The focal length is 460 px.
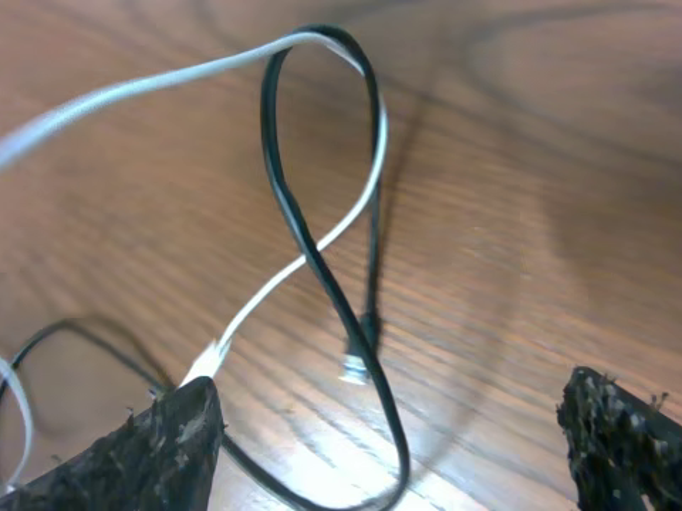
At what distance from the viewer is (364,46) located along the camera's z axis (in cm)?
27.7

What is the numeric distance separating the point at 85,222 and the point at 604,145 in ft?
1.114

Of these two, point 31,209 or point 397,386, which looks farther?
point 31,209

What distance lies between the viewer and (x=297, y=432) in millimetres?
253

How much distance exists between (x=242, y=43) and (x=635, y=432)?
322 millimetres

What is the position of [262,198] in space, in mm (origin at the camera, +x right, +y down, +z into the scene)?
(-48, -35, 288)

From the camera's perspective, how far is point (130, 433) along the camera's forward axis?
2.85 inches

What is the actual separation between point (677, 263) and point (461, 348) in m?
0.105

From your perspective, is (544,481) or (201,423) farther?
(544,481)

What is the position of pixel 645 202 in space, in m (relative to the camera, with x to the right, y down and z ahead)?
(0.141, -0.025, 0.202)

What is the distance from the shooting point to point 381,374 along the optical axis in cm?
23.9

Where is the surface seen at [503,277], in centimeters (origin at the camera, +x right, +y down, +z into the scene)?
(8.1, 1.1, 22.2)

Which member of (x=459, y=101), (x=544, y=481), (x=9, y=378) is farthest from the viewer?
(x=9, y=378)

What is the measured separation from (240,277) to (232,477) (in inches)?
4.47

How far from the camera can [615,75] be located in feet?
0.708

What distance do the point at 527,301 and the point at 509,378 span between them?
0.124ft

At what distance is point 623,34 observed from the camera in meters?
0.217

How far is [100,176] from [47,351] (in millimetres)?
129

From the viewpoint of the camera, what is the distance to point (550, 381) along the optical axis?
20.6 cm

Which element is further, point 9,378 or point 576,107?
point 9,378

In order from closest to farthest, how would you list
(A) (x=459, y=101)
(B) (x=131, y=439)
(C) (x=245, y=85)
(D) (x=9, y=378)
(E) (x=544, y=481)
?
1. (B) (x=131, y=439)
2. (E) (x=544, y=481)
3. (A) (x=459, y=101)
4. (C) (x=245, y=85)
5. (D) (x=9, y=378)

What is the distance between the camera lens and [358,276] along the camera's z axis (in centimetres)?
25.4

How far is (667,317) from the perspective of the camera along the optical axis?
0.191 m
